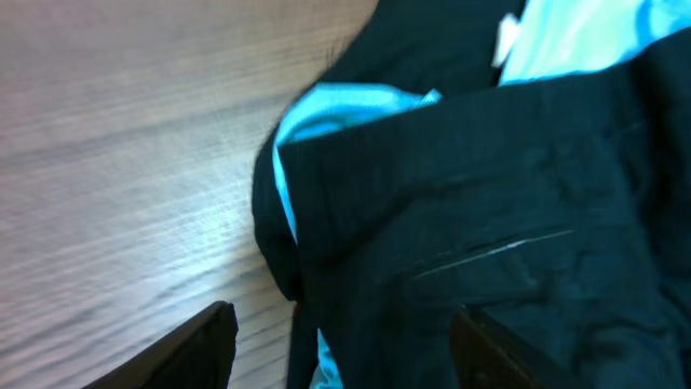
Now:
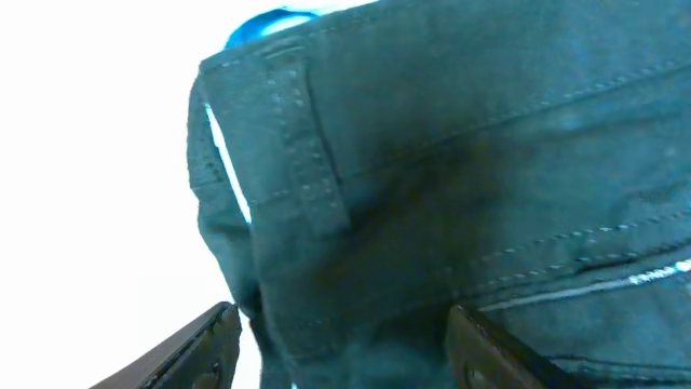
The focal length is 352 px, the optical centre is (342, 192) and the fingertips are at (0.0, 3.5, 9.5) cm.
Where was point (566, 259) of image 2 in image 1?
[461, 245]
